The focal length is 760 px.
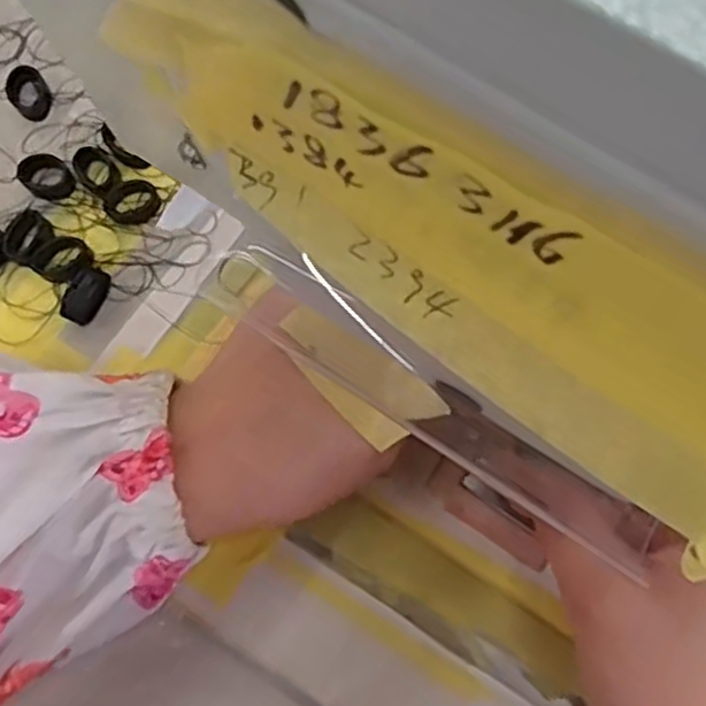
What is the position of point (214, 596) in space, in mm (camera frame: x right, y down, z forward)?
(-47, 83, 279)

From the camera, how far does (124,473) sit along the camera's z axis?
234 mm

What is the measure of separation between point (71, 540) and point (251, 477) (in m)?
0.052

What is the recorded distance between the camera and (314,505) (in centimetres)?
25.4

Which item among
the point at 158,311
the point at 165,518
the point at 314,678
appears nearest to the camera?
the point at 165,518

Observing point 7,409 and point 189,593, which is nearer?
point 7,409

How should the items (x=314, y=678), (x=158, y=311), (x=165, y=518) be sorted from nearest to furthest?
(x=165, y=518) → (x=314, y=678) → (x=158, y=311)

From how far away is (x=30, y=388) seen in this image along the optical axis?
0.243m

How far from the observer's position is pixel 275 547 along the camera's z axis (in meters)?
0.282

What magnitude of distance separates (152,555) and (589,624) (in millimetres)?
128

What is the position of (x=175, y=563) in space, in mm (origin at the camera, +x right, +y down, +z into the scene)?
(-52, 62, 241)

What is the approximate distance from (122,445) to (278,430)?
46 mm

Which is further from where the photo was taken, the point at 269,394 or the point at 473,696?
the point at 473,696

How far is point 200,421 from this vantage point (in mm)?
247

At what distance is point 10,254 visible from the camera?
30.3 centimetres

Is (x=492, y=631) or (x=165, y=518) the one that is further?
(x=492, y=631)

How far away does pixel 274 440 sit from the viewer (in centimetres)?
24.1

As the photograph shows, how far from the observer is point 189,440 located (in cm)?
24.4

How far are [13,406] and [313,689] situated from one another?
0.135m

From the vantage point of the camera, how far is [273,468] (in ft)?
0.793

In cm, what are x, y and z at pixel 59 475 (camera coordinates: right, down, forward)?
(-8.3, 3.4, 23.2)

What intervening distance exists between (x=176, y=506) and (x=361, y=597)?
0.263 ft
